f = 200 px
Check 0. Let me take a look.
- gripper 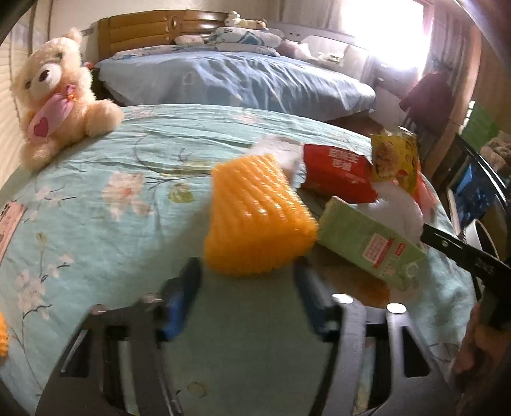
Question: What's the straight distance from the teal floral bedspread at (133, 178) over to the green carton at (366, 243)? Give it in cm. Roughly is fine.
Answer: 21

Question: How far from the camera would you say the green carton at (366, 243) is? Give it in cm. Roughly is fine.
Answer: 11

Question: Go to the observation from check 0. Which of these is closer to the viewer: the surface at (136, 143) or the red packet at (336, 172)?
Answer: red packet at (336, 172)

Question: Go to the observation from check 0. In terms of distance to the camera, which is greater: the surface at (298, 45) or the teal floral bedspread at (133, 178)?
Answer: surface at (298, 45)

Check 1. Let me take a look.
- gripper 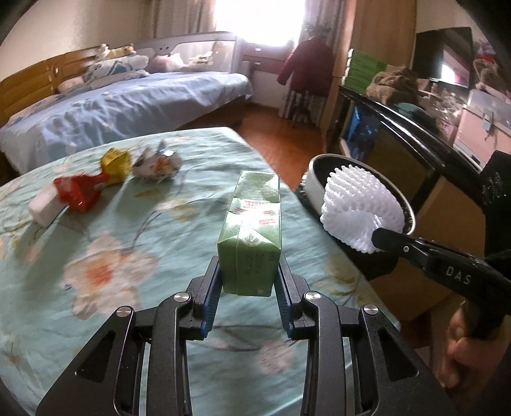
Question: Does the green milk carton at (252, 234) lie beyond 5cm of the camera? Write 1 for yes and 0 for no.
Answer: 1

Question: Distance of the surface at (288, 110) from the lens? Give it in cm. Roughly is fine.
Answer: 220

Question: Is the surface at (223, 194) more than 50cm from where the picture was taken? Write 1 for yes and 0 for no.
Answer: 0

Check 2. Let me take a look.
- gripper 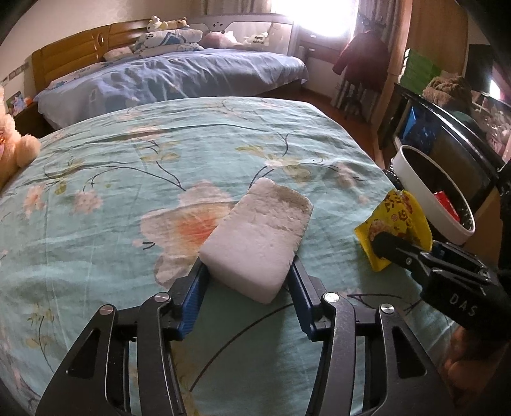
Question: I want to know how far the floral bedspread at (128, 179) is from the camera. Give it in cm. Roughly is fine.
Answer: 18

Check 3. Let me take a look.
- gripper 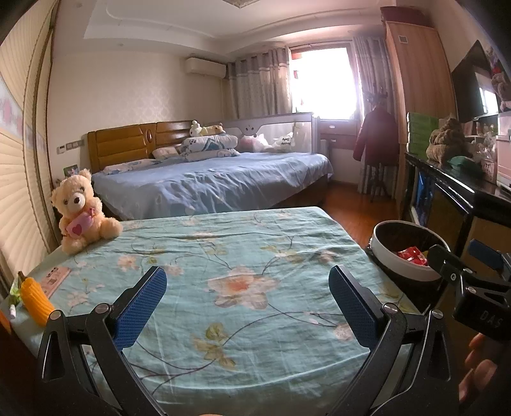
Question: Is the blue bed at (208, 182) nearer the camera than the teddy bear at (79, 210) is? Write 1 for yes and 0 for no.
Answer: 0

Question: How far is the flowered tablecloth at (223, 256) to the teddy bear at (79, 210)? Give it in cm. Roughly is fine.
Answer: 39

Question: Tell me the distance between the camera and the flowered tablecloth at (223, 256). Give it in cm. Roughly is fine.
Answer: 38

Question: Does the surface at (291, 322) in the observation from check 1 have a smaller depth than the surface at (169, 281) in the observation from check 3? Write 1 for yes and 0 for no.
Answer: 1

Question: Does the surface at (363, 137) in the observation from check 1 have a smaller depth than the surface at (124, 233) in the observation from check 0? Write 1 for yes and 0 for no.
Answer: 0

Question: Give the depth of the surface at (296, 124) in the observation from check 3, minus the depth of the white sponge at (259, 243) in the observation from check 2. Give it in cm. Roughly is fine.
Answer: 191

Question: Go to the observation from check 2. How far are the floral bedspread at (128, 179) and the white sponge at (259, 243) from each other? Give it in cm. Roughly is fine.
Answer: 15

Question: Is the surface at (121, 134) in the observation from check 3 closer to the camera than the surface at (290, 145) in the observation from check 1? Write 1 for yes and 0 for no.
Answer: 0

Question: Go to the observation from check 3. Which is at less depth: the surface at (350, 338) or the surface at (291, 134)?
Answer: surface at (350, 338)

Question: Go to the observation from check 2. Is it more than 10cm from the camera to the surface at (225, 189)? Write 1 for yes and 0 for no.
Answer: 1

